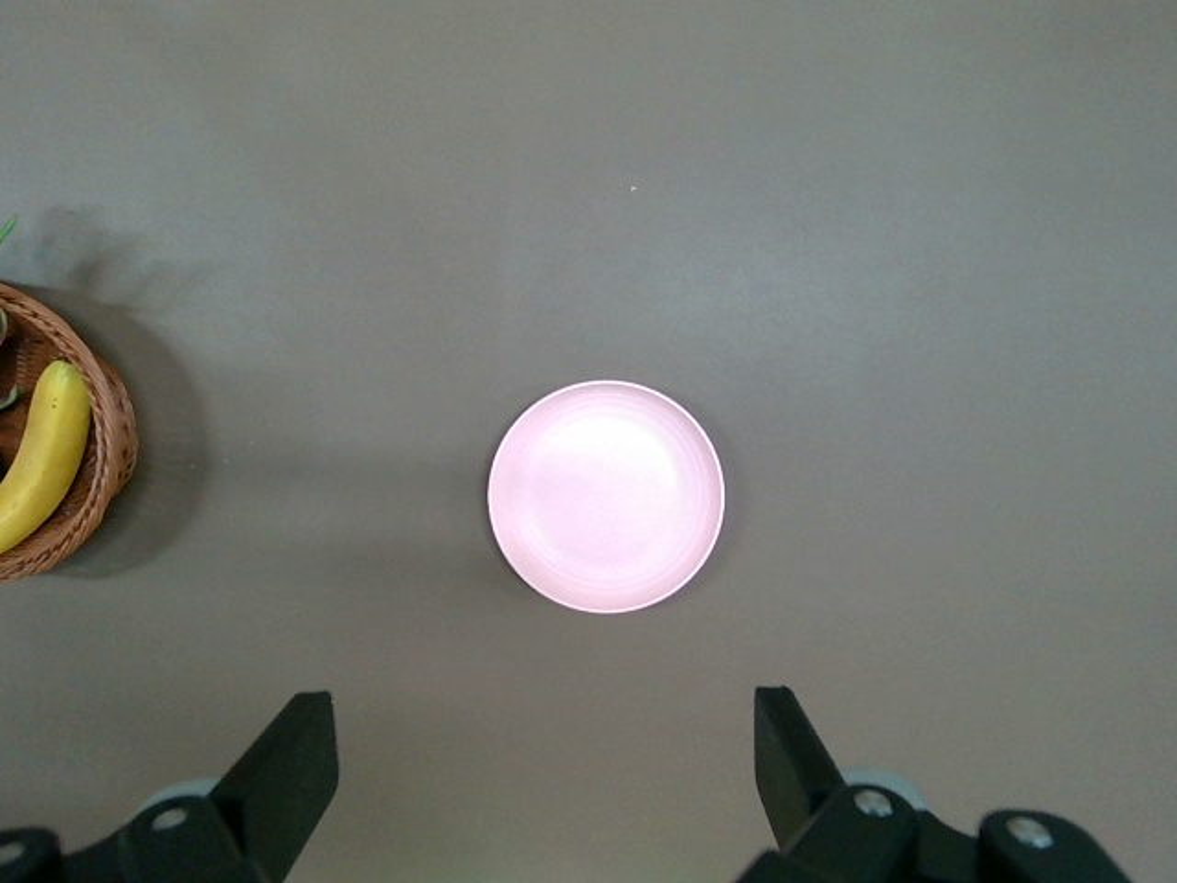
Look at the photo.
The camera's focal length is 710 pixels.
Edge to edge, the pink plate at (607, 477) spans 19.6 centimetres.
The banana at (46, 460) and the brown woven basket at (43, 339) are 10.4 centimetres apart.
